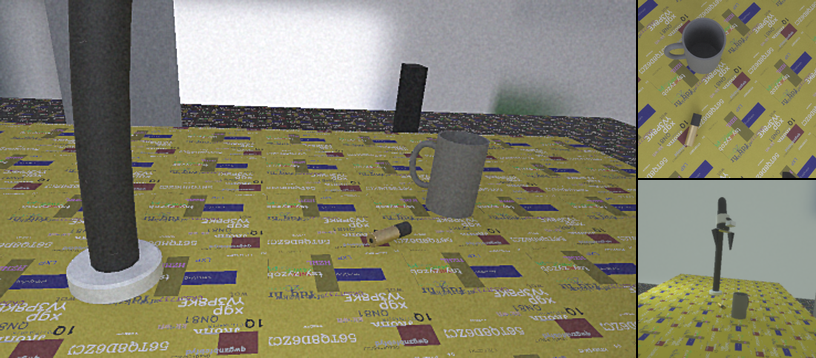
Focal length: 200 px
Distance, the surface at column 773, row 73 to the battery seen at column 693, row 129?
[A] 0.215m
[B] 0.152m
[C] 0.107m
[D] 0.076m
A
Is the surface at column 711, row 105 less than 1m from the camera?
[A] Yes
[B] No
A
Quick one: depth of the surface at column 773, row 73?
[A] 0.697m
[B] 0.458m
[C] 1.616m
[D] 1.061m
B
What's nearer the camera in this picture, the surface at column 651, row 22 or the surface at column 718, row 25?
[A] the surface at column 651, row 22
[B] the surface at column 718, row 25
B
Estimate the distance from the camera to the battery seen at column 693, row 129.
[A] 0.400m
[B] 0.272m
A
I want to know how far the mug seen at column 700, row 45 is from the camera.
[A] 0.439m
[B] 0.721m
A
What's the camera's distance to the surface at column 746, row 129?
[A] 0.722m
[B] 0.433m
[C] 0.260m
B
